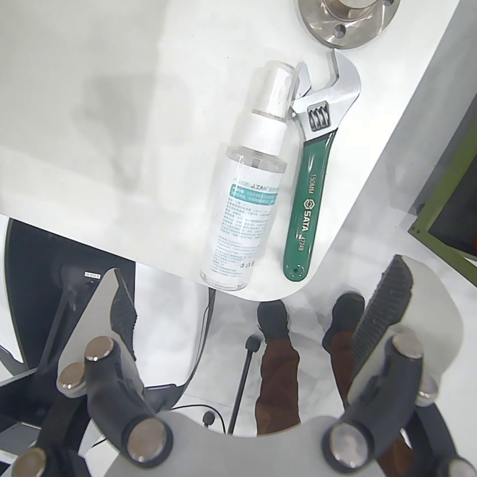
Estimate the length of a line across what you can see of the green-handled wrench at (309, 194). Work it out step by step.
Actual size ≈ 15.6 cm
Endpoints: (295, 281), (334, 50)
Size in pixels = √((334 - 295)² + (281 - 50)²) = 234 px
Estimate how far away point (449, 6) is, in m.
0.133
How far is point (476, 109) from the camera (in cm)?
64.7
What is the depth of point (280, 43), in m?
0.152
